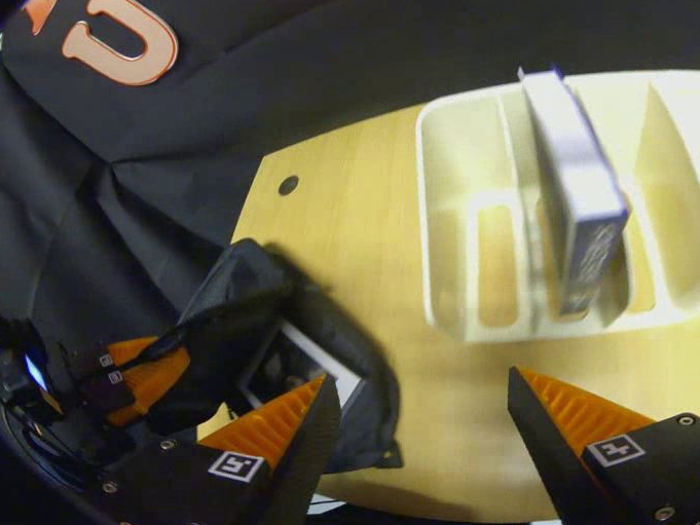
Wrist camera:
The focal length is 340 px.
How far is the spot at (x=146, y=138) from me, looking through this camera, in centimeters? Maybe 68.1 cm.
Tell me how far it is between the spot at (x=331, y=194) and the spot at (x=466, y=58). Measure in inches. Approximately 13.8 in.
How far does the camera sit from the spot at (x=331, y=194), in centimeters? It's roughly 58.2 cm from the lens.
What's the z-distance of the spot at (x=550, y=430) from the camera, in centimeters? I'd say 8.3 cm.
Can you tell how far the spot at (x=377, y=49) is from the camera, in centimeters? About 40.0 cm from the camera.
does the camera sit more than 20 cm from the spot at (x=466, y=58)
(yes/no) Yes.
